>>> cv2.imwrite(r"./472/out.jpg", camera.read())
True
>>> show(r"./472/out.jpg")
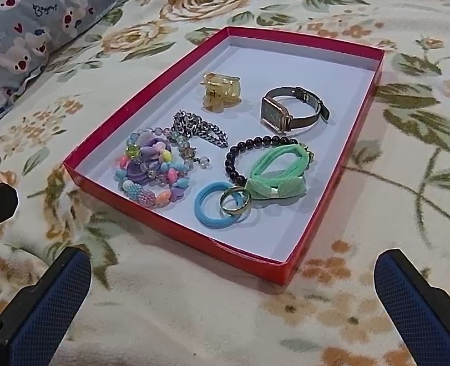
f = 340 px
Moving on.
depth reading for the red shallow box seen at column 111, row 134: 32.1cm
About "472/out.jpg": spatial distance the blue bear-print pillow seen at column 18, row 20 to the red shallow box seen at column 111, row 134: 43.4cm
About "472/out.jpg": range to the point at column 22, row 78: 56.2cm
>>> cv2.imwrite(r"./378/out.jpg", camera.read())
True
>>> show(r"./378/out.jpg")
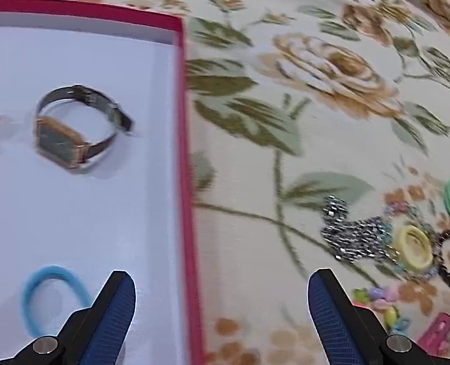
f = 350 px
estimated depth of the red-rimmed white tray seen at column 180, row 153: 20.8cm
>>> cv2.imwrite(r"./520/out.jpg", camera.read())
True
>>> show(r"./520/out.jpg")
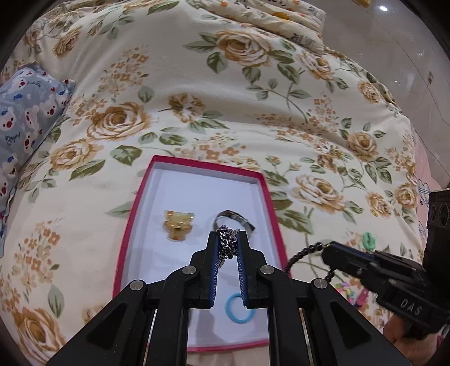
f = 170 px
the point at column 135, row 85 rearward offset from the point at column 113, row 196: 9.1cm
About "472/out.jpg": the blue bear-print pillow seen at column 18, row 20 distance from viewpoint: 51.6cm
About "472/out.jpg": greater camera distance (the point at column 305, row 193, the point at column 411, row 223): the point at column 305, row 193
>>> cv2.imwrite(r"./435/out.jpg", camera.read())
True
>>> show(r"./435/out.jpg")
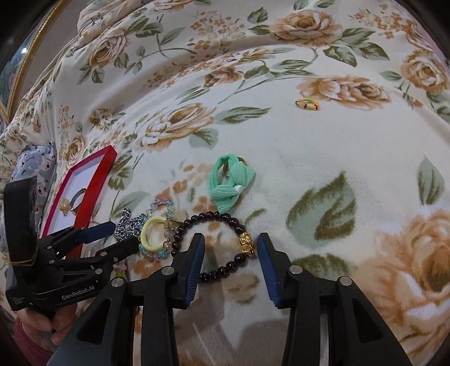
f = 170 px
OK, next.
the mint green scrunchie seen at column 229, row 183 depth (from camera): 14.4cm
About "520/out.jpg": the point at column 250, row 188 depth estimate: 33.6cm
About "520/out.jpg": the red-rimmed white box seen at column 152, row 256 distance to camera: 19.9cm
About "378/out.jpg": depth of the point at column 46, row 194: 18.2cm
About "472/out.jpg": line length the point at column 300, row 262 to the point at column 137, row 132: 21.2cm
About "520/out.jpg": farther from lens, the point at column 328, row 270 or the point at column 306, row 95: the point at column 306, row 95
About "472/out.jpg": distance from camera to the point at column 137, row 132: 33.7cm
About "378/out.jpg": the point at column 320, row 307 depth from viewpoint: 10.4cm
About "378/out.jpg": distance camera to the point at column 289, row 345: 17.1cm
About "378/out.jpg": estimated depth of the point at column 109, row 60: 25.7cm
